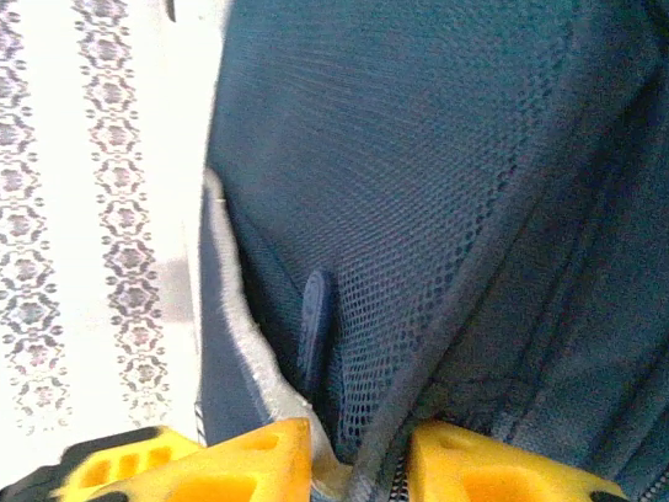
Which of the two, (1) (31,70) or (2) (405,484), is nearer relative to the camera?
(2) (405,484)

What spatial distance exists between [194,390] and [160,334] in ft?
0.365

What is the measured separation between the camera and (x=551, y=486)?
6.3 centimetres

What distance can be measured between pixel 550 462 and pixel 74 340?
0.755 metres

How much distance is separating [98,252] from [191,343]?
0.197m

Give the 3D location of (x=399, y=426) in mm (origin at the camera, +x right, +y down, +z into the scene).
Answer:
(11, 30, 81)

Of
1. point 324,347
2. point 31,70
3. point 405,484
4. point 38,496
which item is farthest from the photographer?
point 31,70

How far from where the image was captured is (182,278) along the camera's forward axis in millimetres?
773

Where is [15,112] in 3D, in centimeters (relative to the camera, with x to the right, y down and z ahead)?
(-42.1, -18.3, 65.5)

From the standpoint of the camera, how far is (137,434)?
19.8cm

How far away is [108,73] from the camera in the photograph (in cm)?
70.9

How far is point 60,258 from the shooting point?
68.9 centimetres

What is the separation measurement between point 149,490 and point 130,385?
0.753 m

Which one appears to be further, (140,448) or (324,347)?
(140,448)

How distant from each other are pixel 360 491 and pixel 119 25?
79.6cm

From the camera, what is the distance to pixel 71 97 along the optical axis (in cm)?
68.8

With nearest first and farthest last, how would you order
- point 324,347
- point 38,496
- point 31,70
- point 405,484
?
point 405,484, point 324,347, point 38,496, point 31,70

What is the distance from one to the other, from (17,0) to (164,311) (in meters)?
0.462

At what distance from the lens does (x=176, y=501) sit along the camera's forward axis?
0.065 meters

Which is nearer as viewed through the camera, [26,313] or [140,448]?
[140,448]

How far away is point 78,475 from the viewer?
0.606 feet

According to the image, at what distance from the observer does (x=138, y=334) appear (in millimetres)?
745

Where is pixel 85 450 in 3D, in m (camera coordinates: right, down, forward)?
(-0.100, 0.081, 0.196)
